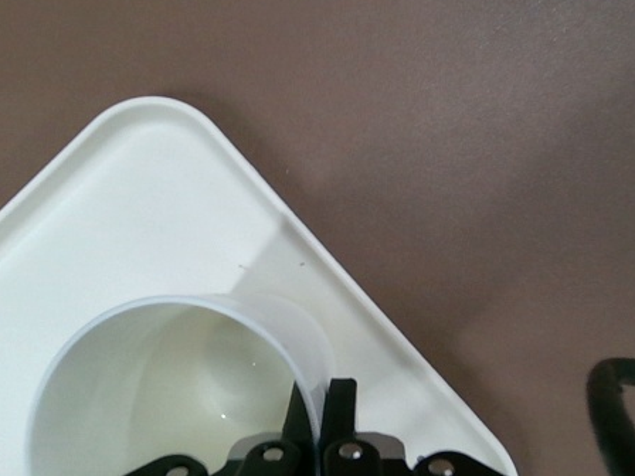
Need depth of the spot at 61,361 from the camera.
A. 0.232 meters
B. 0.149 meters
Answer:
B
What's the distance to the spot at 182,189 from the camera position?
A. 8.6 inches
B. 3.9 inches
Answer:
A
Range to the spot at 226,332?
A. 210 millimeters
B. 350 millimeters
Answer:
A
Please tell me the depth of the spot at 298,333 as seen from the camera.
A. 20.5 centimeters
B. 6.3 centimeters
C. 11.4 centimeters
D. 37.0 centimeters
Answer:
A
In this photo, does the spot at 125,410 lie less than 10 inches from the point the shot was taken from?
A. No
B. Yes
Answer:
B
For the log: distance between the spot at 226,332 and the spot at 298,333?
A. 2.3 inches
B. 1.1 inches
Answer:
B
